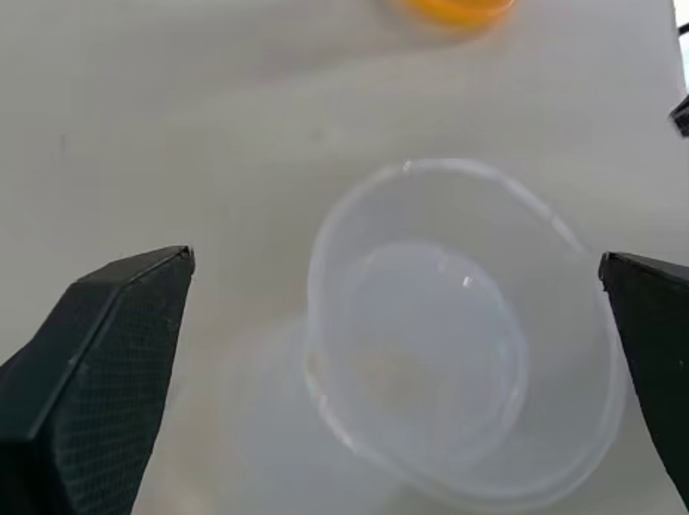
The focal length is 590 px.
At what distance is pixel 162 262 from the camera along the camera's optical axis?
89mm

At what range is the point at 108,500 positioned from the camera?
6.9cm

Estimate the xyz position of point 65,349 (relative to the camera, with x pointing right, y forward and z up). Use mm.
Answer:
(-30, 64, -10)

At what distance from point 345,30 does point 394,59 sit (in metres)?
0.032

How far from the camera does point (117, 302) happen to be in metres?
0.071

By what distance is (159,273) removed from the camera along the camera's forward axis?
86 mm

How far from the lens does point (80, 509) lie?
0.206ft

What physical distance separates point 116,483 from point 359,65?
0.909 ft

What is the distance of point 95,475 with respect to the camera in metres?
0.066

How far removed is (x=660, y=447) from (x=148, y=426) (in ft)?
0.236

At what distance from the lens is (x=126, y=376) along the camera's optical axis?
73 mm

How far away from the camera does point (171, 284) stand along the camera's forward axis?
0.091 meters

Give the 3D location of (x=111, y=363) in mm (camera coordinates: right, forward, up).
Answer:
(-27, 68, -12)

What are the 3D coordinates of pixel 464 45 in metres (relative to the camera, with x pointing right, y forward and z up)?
(0.072, 0.341, 0.128)

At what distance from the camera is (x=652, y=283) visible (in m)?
0.085
